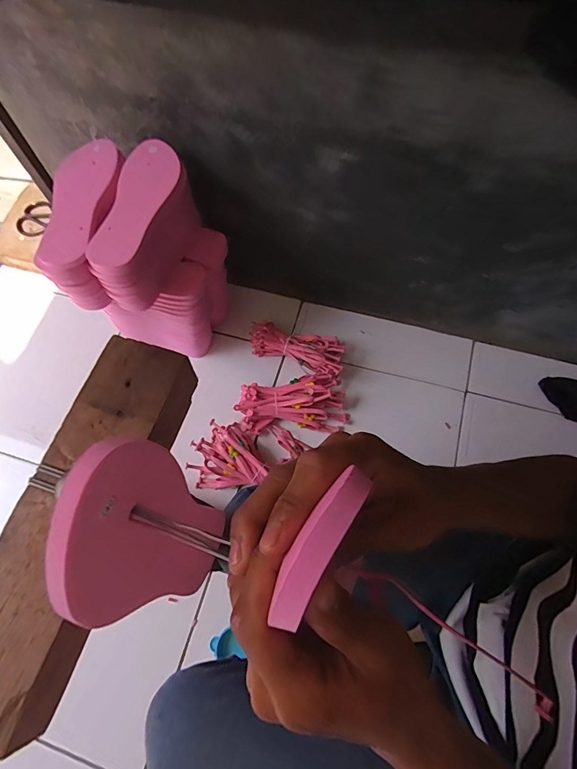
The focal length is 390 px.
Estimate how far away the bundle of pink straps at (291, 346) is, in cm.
85.4
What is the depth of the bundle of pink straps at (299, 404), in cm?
81.2
